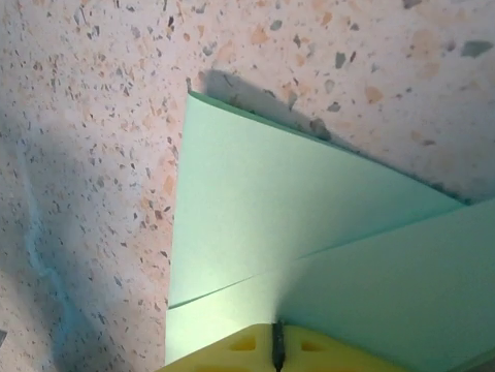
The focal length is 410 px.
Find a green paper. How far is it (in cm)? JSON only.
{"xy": [439, 295], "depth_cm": 6.6}
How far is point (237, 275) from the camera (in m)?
0.10
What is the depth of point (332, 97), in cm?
7.1
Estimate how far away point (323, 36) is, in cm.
6.9
